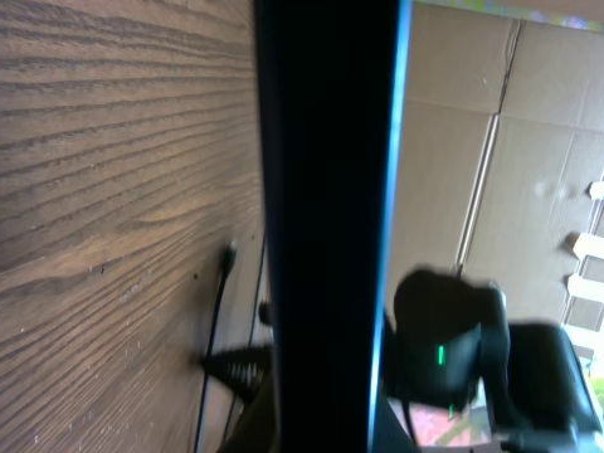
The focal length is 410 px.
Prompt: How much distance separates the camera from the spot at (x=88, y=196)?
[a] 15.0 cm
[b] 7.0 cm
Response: a

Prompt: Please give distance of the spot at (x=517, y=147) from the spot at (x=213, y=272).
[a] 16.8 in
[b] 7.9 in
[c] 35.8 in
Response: c

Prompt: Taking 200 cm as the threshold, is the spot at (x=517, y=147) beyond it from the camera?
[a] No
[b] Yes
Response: a

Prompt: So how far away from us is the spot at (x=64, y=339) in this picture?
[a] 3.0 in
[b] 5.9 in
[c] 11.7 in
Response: b

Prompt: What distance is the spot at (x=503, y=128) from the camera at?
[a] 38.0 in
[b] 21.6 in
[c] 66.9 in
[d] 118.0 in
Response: a

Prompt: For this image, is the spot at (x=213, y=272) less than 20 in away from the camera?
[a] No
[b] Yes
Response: b

